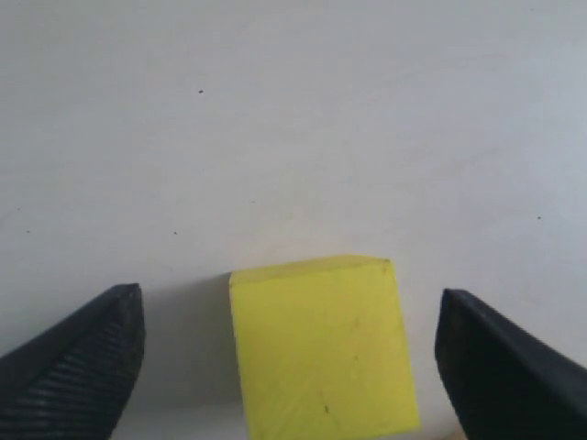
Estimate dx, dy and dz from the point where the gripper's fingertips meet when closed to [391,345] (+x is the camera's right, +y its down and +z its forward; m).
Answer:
(0.034, 0.020, 0.043)

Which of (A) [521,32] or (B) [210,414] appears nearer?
(B) [210,414]

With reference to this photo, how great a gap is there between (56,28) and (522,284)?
0.859 ft

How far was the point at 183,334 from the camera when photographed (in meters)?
0.211

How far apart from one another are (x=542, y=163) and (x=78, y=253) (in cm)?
23.7

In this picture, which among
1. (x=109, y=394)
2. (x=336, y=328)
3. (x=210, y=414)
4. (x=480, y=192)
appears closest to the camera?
(x=109, y=394)

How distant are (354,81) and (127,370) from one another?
17.6cm

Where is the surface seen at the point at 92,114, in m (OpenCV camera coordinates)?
(-0.094, -0.040, 0.215)

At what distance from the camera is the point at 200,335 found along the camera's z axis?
0.211 metres

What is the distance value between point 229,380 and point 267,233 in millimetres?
70

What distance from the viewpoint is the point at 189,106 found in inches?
8.71

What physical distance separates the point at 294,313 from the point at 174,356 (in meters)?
0.081

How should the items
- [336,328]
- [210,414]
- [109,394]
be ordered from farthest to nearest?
[210,414]
[336,328]
[109,394]

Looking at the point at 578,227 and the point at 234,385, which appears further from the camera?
the point at 578,227

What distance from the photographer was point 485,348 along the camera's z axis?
9.5 cm

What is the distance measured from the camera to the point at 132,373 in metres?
0.112

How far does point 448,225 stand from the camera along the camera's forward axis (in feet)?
0.760

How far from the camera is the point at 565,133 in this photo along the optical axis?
0.802 ft

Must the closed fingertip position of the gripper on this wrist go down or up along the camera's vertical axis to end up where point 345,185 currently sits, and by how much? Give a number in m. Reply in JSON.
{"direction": "up", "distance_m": 0.039}

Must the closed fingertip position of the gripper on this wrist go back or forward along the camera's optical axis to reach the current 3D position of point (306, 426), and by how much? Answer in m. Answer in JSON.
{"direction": "forward", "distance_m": 0.036}

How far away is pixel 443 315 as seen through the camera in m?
0.117

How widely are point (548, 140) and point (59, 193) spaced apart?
0.248 metres

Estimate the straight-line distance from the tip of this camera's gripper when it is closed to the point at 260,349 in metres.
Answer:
0.044

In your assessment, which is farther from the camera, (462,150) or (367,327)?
(462,150)

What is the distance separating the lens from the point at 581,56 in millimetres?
250

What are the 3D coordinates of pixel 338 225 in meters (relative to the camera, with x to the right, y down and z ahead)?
(0.024, 0.013, 0.225)

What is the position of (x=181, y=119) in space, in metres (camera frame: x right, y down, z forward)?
(-0.054, -0.039, 0.220)
